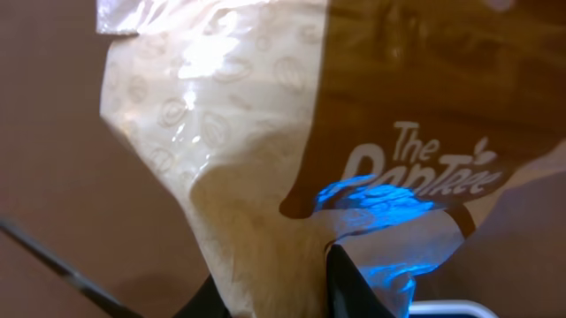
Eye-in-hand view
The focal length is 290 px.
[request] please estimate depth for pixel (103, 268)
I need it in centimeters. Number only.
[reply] 50.9
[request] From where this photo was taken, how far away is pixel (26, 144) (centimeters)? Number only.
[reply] 35.2
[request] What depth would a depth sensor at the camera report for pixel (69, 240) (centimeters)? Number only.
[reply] 48.4
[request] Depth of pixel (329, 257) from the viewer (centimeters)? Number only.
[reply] 8.2
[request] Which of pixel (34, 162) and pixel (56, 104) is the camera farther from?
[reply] pixel (34, 162)
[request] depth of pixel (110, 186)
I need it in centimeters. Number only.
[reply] 35.2
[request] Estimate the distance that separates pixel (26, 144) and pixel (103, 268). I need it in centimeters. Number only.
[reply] 26.6
